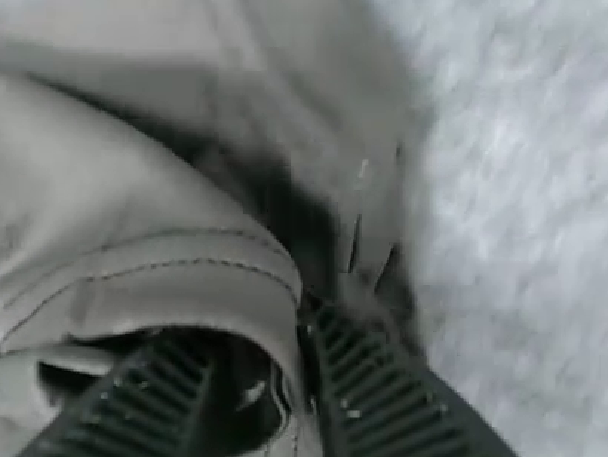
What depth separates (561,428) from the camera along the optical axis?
0.661 ft

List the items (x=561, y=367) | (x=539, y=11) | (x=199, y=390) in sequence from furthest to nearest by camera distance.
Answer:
1. (x=561, y=367)
2. (x=539, y=11)
3. (x=199, y=390)

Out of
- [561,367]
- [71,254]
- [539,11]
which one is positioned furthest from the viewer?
[561,367]

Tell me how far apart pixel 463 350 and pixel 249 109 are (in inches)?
3.64

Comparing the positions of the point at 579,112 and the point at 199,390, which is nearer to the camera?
the point at 199,390

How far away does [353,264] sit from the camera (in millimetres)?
168

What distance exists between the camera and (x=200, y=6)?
0.148 metres

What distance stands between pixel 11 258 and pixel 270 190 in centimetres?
5.8

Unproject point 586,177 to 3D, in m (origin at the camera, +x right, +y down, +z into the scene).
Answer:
(0.074, -0.014, 0.178)

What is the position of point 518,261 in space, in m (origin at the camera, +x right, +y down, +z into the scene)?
(0.058, 0.009, 0.185)

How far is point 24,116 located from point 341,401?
92 mm

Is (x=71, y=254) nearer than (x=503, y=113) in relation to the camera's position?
Yes

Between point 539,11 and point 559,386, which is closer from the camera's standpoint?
point 539,11

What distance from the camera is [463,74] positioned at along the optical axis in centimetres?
16.8

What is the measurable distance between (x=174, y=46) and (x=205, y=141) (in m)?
0.023

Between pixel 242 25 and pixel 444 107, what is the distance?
0.056 metres

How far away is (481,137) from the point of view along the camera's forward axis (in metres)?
0.174

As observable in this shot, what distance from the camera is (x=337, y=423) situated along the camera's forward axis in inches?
3.66

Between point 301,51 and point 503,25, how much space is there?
53 mm

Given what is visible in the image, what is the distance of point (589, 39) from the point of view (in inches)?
6.57

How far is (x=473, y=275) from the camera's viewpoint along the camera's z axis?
0.186m

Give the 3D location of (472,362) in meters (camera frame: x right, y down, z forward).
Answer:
(0.047, 0.038, 0.194)

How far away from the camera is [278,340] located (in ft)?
0.369
